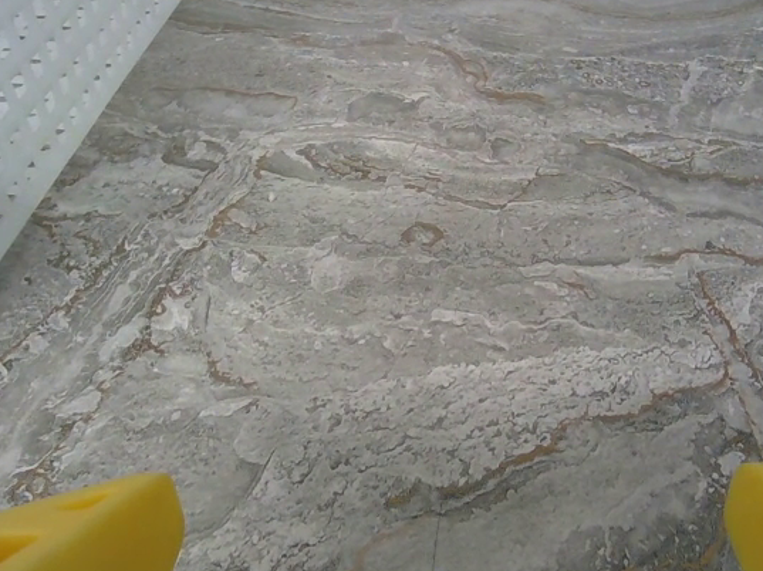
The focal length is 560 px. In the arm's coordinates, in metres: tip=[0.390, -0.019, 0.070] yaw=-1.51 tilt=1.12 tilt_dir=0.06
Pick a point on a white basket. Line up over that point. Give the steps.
White basket: at (78, 9)
Spot straight below the gripper: (453, 569)
Error right in the image ≈ -0.134 m
Error up in the image ≈ 0.172 m
Image right, in the arm's axes = (cos(yaw), sin(yaw)) = (cos(-1.51), sin(-1.51)) = (0.061, -0.998)
Image up, in the arm's axes = (-sin(yaw), cos(yaw)) = (0.998, 0.061)
Move = error right × image right + error up × image up = -0.134 × (0.061, -0.998) + 0.172 × (0.998, 0.061) = (0.163, 0.144) m
Target = tip + move = (0.390, -0.019) + (0.163, 0.144) = (0.553, 0.125) m
Length of the move = √(0.163² + 0.144²) = 0.217 m
Lined up already (within 0.02 m)? 0.217 ≥ 0.02, so no
